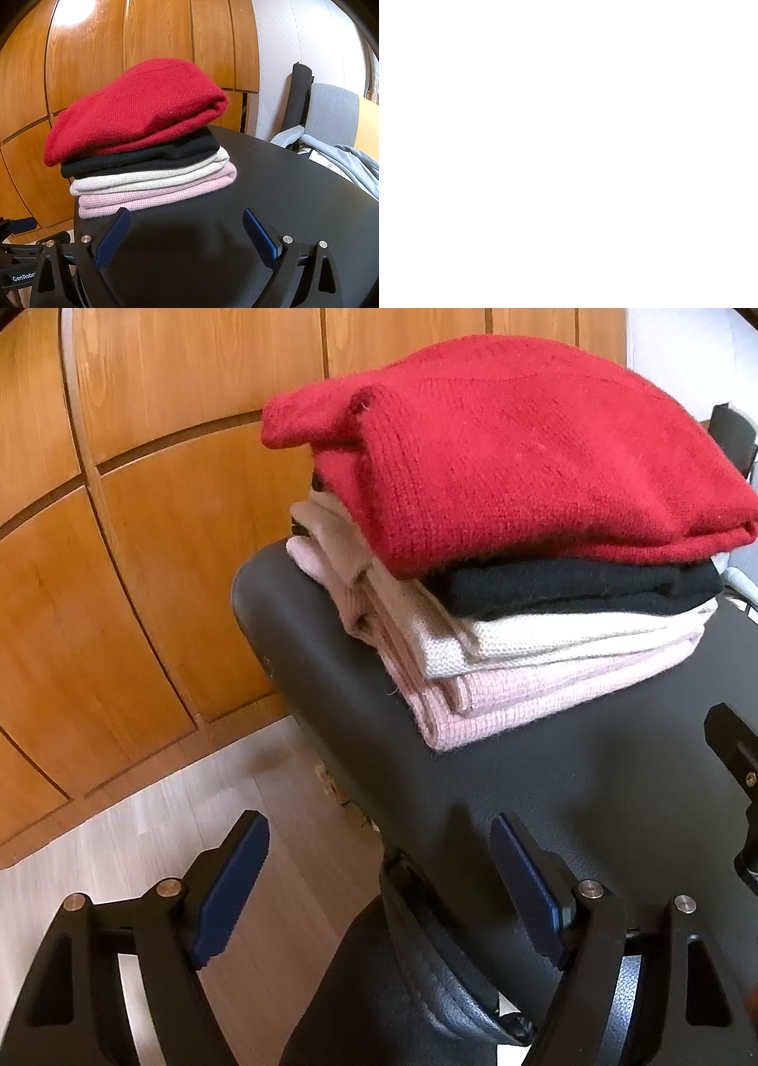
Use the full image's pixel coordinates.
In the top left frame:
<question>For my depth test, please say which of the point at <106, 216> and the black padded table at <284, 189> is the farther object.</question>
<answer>the black padded table at <284, 189></answer>
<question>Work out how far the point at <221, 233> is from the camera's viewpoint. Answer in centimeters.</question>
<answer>16.4 cm</answer>
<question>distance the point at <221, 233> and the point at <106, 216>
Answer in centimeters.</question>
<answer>16.4 cm</answer>
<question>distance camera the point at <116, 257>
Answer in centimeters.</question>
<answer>13.1 cm</answer>
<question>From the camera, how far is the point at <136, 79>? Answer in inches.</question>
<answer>6.5 in</answer>
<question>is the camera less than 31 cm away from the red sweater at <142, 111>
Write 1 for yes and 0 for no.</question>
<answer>1</answer>
